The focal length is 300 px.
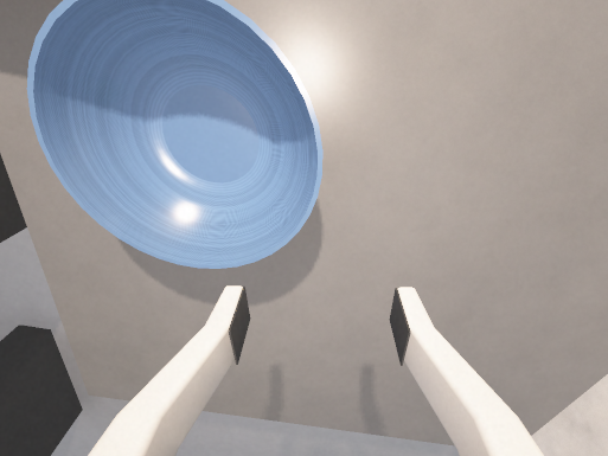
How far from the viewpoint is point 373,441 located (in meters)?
1.89

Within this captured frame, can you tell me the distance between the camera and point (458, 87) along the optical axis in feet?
0.62

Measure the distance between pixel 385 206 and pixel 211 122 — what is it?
0.14 metres

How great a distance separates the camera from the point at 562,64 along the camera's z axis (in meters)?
0.18

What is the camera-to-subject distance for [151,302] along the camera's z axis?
1.040ft

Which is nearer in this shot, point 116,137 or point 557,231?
point 116,137

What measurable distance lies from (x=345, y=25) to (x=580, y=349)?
40.1cm

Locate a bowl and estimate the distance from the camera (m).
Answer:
(174, 121), 0.216 m

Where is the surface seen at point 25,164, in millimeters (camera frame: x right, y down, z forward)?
(-213, -49, 248)

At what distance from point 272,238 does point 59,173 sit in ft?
0.43

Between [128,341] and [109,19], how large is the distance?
32.1 cm

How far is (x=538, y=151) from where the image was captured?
20.4 cm

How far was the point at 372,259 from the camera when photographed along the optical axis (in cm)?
26.5

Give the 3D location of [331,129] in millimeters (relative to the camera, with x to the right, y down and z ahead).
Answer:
(21, -69, 212)

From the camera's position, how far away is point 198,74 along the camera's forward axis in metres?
0.20

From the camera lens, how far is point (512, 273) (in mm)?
259

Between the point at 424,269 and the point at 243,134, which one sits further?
the point at 424,269
